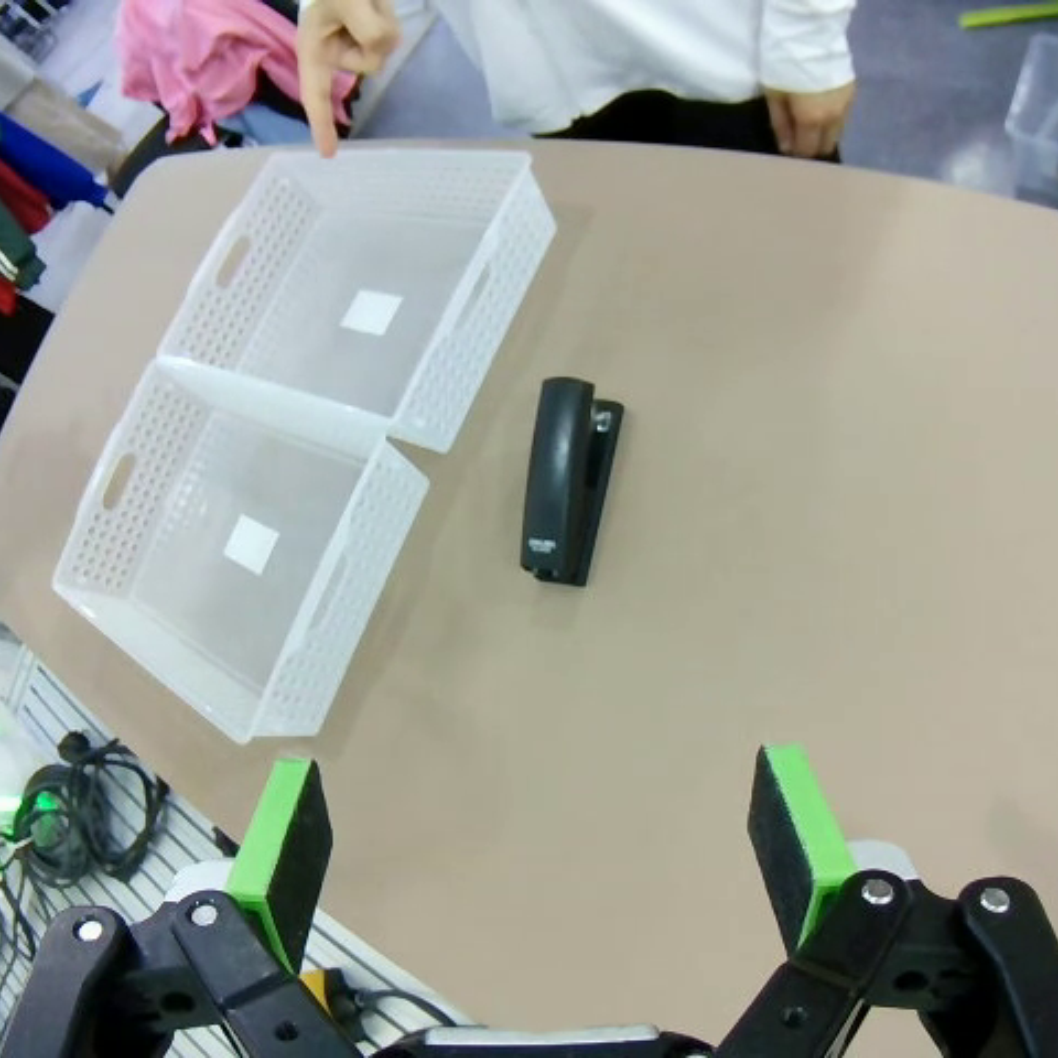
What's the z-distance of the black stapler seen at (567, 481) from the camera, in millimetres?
447mm
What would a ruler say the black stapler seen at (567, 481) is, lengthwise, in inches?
4.5in
